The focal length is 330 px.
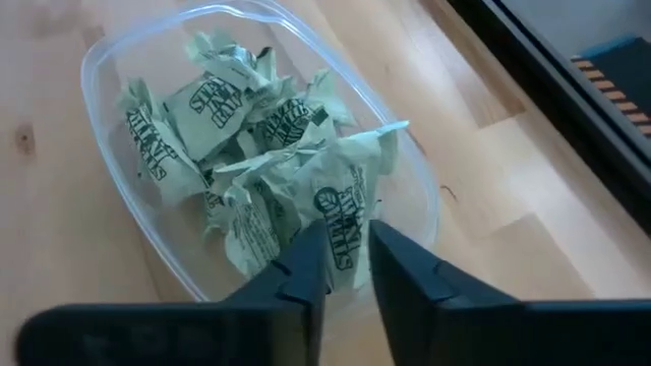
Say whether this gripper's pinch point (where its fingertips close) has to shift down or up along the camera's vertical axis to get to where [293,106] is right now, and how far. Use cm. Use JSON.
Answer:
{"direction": "up", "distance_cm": 4.8}

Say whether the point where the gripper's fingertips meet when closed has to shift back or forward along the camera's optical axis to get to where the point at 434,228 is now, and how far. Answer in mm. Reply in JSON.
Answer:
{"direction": "forward", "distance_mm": 57}

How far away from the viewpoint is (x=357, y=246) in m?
0.11

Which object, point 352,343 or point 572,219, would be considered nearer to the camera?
point 352,343

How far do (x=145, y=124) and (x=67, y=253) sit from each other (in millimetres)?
69

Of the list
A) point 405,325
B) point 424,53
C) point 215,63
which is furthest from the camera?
point 424,53

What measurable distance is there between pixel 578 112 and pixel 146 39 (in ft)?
0.85

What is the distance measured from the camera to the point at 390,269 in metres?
0.08

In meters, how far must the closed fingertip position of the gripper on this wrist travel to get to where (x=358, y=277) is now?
0.01

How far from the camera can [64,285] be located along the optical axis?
13.6 cm

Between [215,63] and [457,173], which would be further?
[457,173]

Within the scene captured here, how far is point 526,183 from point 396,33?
0.13 m

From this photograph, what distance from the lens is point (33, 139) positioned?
0.16m

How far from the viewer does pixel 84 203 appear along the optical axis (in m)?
0.15

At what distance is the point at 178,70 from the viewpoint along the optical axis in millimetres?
189

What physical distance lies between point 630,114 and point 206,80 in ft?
6.04

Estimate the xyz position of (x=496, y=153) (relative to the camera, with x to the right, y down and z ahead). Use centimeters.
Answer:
(10.0, -1.7, 19.0)

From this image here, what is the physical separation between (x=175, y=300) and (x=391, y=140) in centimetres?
10.9

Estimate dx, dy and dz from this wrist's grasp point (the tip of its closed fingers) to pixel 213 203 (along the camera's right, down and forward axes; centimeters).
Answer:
(-5.4, -1.0, 2.1)

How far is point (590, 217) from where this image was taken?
0.586 feet

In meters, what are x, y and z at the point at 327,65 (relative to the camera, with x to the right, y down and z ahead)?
(0.002, -0.072, 0.204)

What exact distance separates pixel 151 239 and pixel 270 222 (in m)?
0.07

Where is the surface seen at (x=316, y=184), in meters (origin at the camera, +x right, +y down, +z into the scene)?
(-0.002, 0.001, 0.109)

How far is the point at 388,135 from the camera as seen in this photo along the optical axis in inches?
4.51

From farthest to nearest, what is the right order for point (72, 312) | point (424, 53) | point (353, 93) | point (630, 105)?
1. point (630, 105)
2. point (424, 53)
3. point (353, 93)
4. point (72, 312)

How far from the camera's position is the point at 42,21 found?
0.634 ft
